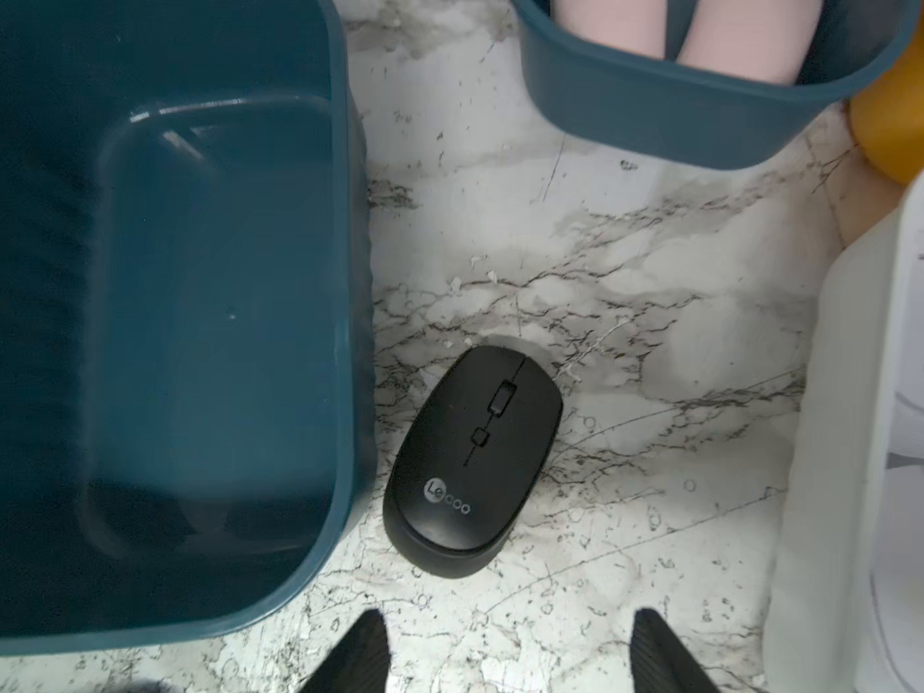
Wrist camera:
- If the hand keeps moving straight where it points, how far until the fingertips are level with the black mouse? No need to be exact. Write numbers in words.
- nine centimetres
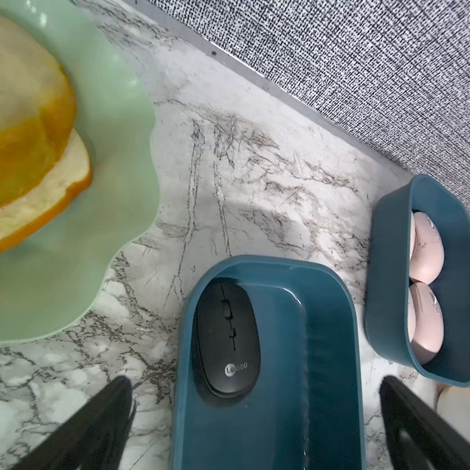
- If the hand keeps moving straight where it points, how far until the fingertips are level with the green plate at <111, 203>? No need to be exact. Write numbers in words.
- twelve centimetres
